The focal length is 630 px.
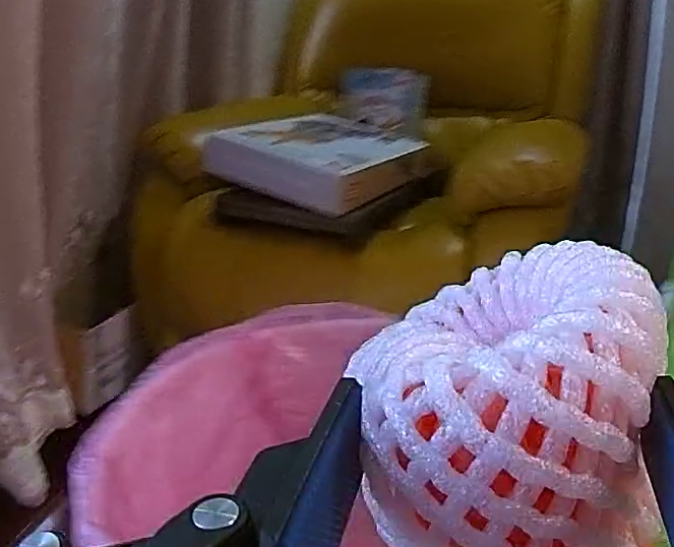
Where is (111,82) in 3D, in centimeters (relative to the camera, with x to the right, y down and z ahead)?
(-51.0, -39.3, 126.4)

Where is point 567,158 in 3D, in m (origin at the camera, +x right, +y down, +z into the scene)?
(0.406, -0.206, 1.047)

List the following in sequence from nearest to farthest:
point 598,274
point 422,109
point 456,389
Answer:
point 456,389 < point 598,274 < point 422,109

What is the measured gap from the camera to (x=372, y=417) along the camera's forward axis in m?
0.108

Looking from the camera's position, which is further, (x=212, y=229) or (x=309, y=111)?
(x=309, y=111)

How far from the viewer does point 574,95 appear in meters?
1.447

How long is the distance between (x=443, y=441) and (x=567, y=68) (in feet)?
5.019

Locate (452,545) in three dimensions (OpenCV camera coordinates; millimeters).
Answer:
(18, 47, 100)

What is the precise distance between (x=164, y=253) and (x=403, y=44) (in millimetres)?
797

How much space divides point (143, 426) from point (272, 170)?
0.814 m

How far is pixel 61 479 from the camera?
1.161 metres

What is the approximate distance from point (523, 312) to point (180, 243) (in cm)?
111.7

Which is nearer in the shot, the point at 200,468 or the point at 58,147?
the point at 200,468

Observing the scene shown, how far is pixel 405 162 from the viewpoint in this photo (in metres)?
1.214

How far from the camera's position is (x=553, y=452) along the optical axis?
3.63 inches

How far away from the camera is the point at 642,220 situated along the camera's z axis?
1573 millimetres

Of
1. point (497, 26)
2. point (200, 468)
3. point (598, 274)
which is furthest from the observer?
point (497, 26)

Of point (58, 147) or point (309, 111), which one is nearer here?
point (58, 147)

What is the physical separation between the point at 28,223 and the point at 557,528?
3.827ft

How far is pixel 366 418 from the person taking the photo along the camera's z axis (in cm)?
11.0

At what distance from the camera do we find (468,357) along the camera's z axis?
0.103m

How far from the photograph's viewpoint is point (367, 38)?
1.557 m

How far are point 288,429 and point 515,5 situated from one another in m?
1.347
